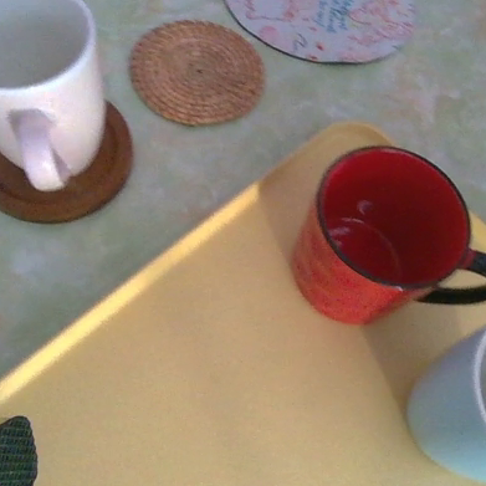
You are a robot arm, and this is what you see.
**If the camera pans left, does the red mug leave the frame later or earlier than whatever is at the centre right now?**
Earlier.

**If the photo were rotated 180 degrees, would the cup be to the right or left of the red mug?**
Right.

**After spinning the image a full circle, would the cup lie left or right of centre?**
Left.

